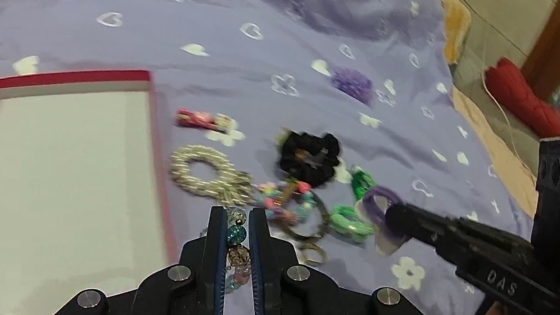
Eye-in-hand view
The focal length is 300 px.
1. Horizontally in the image, is the black scrunchie on the left or the right of the red-rimmed box at pixel (52,203)?
right
2. Is the red-rimmed box at pixel (52,203) farther from the camera or closer to it than the black scrunchie?
closer
3. Is the black scrunchie small enough across to fit between gripper fingers set to 9 centimeters? Return a boolean.
true
